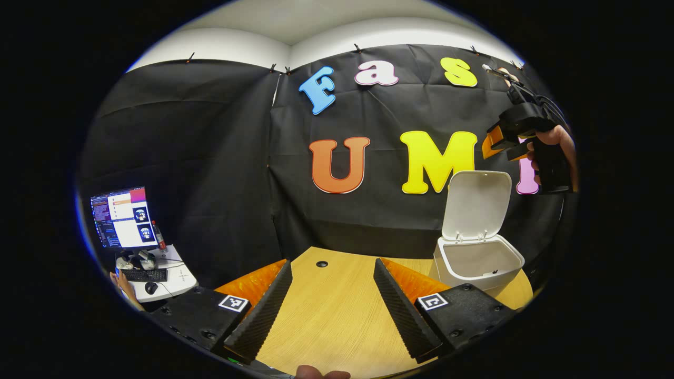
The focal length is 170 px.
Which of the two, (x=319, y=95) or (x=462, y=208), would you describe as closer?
(x=462, y=208)

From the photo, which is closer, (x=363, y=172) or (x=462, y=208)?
(x=462, y=208)

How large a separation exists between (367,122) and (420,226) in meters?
0.578

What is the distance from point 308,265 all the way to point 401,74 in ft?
3.683

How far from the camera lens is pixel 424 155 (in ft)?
2.072

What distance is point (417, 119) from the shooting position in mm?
614

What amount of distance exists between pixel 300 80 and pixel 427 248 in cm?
122.4

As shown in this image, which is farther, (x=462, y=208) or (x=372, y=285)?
(x=372, y=285)

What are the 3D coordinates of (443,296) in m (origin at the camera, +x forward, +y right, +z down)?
(0.062, 0.057, 0.065)

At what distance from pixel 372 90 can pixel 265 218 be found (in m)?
0.949

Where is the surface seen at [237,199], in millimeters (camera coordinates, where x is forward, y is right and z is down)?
(743, -506, 41)

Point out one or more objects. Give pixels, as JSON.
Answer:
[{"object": "monitor", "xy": [122, 217]}, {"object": "white side table", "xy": [176, 281]}, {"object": "wooden table", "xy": [326, 321]}, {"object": "white desktop bin", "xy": [476, 260]}]

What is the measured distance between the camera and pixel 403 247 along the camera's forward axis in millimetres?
722

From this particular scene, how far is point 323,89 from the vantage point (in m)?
0.728

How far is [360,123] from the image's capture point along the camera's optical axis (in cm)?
70.5

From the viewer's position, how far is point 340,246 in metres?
0.833

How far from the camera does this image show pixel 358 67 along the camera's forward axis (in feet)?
2.101

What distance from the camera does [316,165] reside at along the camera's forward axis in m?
0.803
